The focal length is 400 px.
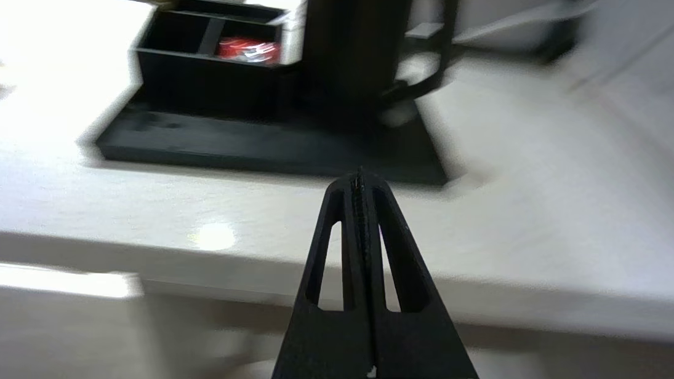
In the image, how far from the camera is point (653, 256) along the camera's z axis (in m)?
0.35

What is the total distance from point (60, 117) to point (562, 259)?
47.6cm

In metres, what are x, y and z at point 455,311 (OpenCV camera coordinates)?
(0.097, 0.100, 0.324)

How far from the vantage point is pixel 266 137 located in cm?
39.8

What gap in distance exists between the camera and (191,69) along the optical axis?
396 millimetres

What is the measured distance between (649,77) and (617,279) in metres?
0.38

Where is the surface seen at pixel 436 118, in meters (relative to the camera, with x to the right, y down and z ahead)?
(0.121, -0.087, 0.489)

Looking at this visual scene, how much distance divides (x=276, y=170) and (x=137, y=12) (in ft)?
1.55

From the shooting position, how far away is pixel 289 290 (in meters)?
0.29

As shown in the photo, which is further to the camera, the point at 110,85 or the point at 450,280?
the point at 110,85

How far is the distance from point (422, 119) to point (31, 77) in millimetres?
442

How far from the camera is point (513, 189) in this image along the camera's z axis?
0.39 m

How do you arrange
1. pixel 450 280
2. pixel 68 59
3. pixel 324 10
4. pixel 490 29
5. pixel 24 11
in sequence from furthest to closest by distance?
pixel 490 29 > pixel 24 11 > pixel 68 59 > pixel 324 10 > pixel 450 280

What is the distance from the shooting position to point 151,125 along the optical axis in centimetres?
38.3

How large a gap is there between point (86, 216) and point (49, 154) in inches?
3.76

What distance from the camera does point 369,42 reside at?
0.39m

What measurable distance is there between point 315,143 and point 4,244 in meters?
0.26

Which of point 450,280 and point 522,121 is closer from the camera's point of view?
point 450,280

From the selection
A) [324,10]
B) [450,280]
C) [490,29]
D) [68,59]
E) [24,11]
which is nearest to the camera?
[450,280]

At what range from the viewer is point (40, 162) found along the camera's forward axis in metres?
0.32

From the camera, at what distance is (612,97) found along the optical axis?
1.954ft

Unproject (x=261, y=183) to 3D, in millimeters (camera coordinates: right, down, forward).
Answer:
(-65, -6, 336)

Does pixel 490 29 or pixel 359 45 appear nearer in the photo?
pixel 359 45
